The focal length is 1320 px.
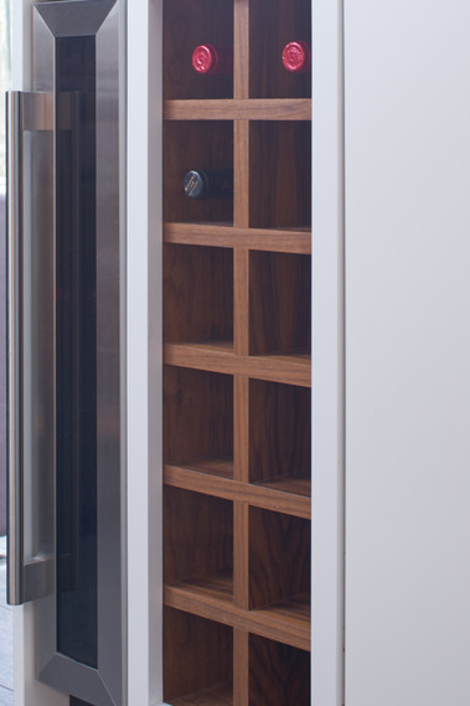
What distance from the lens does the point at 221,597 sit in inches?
55.3

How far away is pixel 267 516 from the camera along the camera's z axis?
1.39 m

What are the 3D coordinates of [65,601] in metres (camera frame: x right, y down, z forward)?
(-0.20, 0.29, 1.53)

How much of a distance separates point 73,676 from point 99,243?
50 centimetres

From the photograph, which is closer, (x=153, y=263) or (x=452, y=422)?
(x=452, y=422)

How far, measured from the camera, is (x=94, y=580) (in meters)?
1.49

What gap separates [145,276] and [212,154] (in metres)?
0.19

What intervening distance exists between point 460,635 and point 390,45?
1.67ft

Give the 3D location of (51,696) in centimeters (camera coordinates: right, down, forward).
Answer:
(-22, 42, 159)

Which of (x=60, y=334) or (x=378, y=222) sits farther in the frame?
(x=60, y=334)

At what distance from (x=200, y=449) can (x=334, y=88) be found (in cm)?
47

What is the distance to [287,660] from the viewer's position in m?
1.42

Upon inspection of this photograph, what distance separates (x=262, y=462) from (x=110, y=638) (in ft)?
0.95

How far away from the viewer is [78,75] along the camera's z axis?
144 cm

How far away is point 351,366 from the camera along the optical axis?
46.9 inches

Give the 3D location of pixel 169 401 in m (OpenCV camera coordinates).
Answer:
(-0.07, 0.05, 1.43)

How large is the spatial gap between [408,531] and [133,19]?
60 cm

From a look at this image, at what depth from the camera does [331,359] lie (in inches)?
47.4

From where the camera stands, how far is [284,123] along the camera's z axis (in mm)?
1387

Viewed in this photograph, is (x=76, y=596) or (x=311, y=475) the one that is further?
(x=76, y=596)

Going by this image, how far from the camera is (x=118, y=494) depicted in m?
1.45
